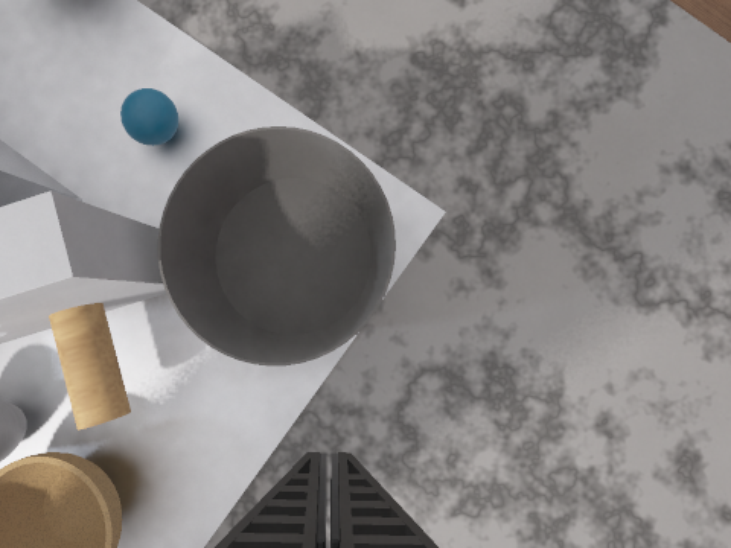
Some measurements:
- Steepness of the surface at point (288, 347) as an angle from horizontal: 79 deg
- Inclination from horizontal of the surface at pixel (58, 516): 0 deg
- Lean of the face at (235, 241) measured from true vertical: 90 deg
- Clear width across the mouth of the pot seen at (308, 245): 12.8 cm
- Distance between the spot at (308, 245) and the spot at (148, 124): 13.0 cm
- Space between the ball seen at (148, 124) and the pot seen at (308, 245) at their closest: 5.5 cm
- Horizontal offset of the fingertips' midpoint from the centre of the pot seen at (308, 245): 8.1 cm
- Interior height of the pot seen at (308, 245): 6.9 cm
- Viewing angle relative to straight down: 3 deg
